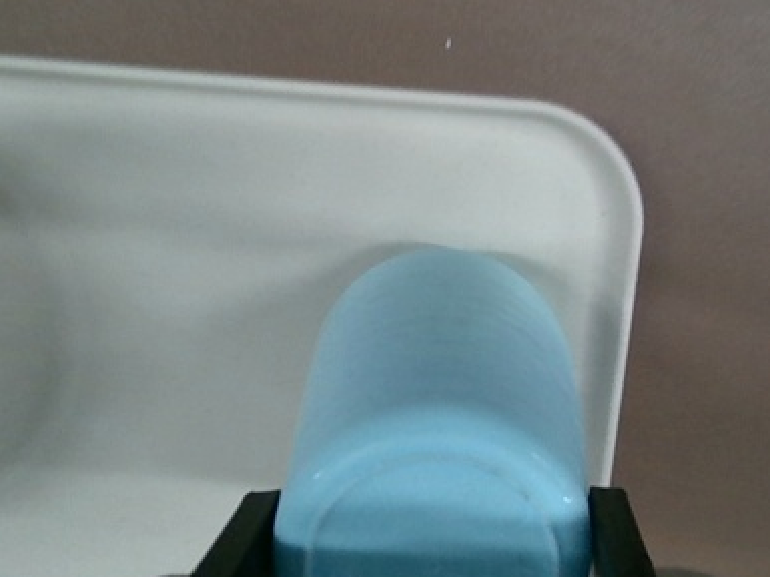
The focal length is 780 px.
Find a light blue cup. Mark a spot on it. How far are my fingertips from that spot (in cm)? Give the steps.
Where the fingertips would meet: pixel (436, 524), depth ≈ 16.4 cm
Light blue cup: pixel (432, 493), depth ≈ 12.5 cm
Forward = object depth - fingertip depth = 12.5 - 16.4 = -3.9 cm
Right of the fingertips ≈ 0.2 cm
Down from the fingertips ≈ -2.0 cm
Total distance = √(forward² + right² + down²) = √((-3.9)² + 0.2² + (-2.0)²) = 4.4 cm
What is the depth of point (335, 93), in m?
0.212
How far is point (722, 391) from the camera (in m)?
0.236
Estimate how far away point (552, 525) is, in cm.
12.8
